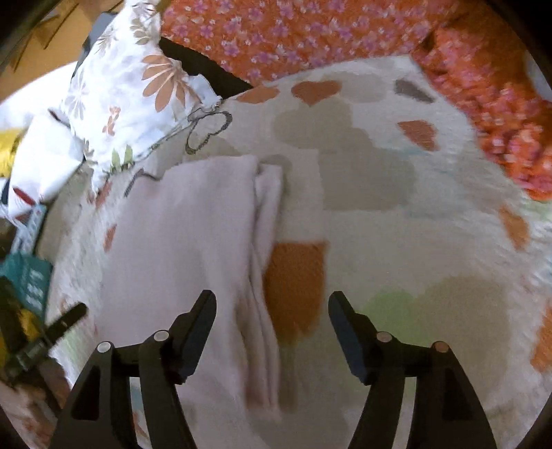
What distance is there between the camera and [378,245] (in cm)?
17.1

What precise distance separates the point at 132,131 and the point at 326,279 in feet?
1.585

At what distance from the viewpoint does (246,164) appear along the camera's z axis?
0.228 metres

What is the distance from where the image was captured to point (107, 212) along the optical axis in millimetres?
375

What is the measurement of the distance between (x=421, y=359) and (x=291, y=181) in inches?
8.21

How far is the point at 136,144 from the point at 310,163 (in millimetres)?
408

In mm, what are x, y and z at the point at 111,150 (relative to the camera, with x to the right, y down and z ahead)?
(-401, -218, 382)

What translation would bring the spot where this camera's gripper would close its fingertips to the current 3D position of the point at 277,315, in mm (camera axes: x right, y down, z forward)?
(3, 30, 43)

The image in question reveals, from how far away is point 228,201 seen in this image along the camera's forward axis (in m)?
0.207

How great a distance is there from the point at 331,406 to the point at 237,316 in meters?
0.106

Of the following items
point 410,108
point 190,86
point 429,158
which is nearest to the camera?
point 429,158

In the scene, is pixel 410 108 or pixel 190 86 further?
pixel 190 86

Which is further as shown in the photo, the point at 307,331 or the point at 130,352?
the point at 307,331

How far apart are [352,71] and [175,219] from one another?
0.397 metres

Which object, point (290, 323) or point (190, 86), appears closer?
point (290, 323)

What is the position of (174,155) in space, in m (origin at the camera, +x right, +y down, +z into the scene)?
(-0.183, -0.153, 0.344)

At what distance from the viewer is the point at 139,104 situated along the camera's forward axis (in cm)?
31.4

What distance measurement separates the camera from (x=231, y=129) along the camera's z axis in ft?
1.014

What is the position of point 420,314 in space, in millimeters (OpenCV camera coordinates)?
(119, 62, 133)

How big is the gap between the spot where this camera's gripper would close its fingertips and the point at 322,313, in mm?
57

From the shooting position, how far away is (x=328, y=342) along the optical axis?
0.148 m

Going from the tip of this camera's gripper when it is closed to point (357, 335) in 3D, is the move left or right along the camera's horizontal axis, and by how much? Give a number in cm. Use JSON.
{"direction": "right", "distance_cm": 3.3}

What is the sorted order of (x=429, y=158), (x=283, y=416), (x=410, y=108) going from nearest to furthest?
(x=283, y=416)
(x=429, y=158)
(x=410, y=108)

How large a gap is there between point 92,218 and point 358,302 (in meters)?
0.587

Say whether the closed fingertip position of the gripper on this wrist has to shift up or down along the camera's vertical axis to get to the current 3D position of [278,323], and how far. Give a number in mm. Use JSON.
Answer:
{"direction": "down", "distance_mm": 36}

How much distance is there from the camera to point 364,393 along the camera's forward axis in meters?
0.118

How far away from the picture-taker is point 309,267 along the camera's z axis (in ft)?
0.601
